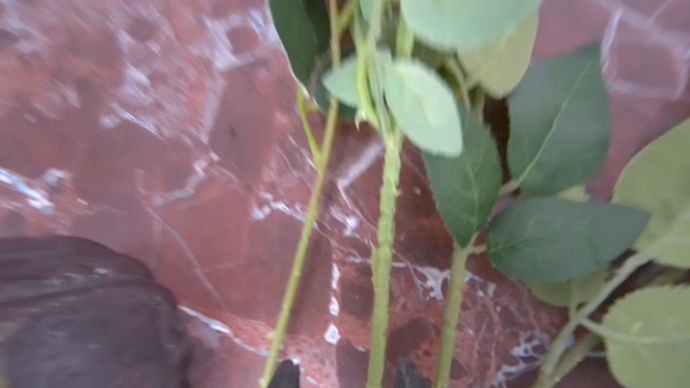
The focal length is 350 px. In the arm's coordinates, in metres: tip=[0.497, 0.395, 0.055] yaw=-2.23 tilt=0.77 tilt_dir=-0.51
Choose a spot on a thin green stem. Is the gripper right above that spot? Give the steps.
Thin green stem: pixel (377, 281)
Going straight down, the gripper lands at: (353, 351)
Offset right in the picture: about 0.011 m
Offset up in the picture: about 0.024 m
Picture right, in the arm's axes = (cos(yaw), sin(yaw)) = (cos(-2.23), sin(-2.23)) = (-0.612, -0.790)
Picture up, in the arm's axes = (-sin(yaw), cos(yaw)) = (0.790, -0.612)
Move = offset right * picture right + offset up * picture up = 0.011 * (-0.612, -0.790) + 0.024 * (0.790, -0.612) = (0.012, -0.023) m
Target = tip + move = (0.497, 0.395) + (0.012, -0.023) = (0.509, 0.372) m
Distance to move = sqrt(0.012^2 + (-0.023)^2) = 0.026 m
Lined up (within 0.02 m)? 0.026 >= 0.02, so no
